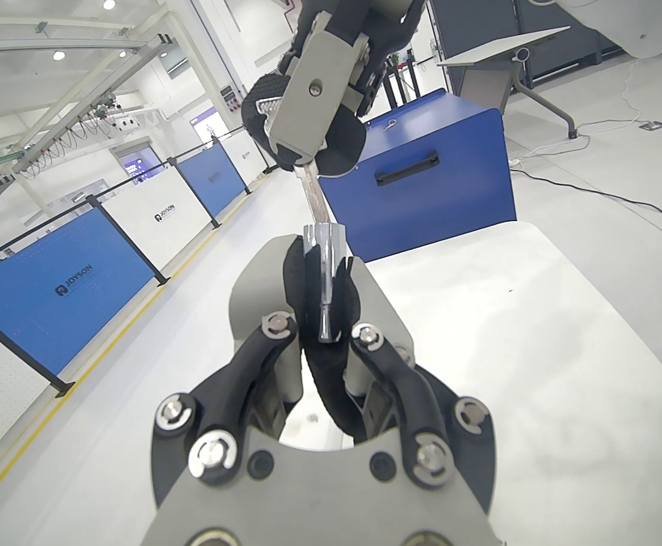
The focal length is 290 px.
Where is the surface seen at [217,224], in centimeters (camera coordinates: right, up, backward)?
(-178.8, 75.7, -446.3)

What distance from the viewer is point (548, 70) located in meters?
3.134

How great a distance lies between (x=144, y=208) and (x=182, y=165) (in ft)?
3.621

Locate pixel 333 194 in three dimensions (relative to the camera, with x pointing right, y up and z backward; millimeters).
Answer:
(7, 193, -702)

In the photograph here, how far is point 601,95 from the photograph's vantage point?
2330 millimetres

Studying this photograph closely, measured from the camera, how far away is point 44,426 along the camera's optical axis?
1.924 meters

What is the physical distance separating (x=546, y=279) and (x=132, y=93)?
24.568 ft

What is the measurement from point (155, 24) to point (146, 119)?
1814mm

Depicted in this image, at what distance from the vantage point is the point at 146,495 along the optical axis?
1.134m

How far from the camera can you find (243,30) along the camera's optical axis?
18.569ft

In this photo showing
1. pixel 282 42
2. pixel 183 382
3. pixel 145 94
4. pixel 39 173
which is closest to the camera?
pixel 183 382

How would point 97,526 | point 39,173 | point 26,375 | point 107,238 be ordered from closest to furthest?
point 97,526, point 26,375, point 107,238, point 39,173

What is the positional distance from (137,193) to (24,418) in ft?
8.134

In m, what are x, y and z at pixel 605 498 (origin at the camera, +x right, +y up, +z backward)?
(0.240, -0.197, -0.232)

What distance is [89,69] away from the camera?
444.6 cm

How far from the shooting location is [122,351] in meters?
2.371

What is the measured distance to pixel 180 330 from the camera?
222.0 centimetres

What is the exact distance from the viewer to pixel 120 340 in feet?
8.426

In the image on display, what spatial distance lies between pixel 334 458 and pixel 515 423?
1.143ft

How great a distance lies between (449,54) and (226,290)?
3715mm

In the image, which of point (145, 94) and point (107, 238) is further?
point (145, 94)

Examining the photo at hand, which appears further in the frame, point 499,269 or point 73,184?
point 73,184

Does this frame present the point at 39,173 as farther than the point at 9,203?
Yes
